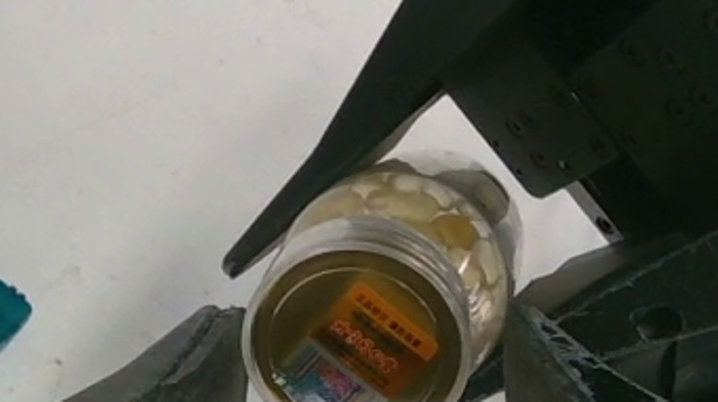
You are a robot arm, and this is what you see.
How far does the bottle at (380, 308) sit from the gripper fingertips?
1.1 cm
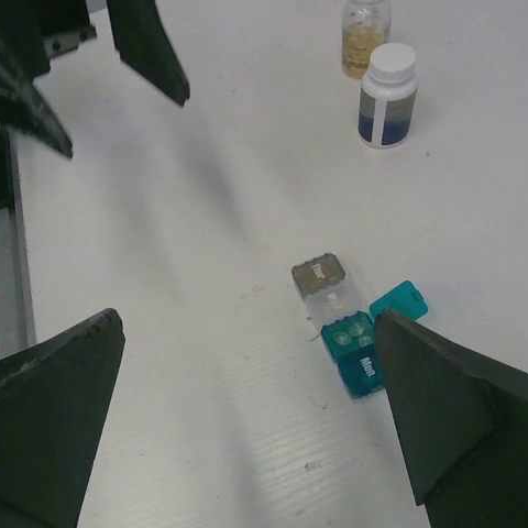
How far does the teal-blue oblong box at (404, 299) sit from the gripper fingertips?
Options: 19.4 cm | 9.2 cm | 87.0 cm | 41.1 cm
19.4 cm
